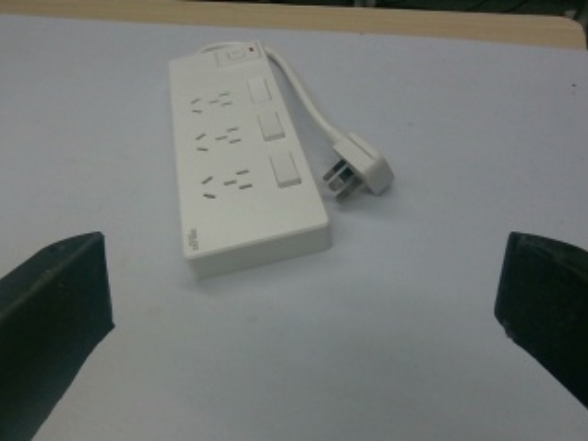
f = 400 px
The white power strip at pixel (241, 184) — depth?
a. 148 millimeters
b. 87 millimeters
c. 423 millimeters
d. 250 millimeters
d
how about point (458, 109), is it farther than 100 millimeters from the camera
a. Yes
b. No
a
Quick one: depth of point (554, 26)?
a. 825 millimeters
b. 199 millimeters
c. 1678 millimeters
d. 405 millimeters
d
Depth estimate for point (397, 307), please.
a. 416 millimeters
b. 219 millimeters
c. 115 millimeters
b
Compute the depth of point (548, 395) in camera coordinates.
a. 86 millimeters
b. 189 millimeters
b
What's the camera's distance to point (327, 313)?
a. 153 millimeters
b. 219 millimeters
b
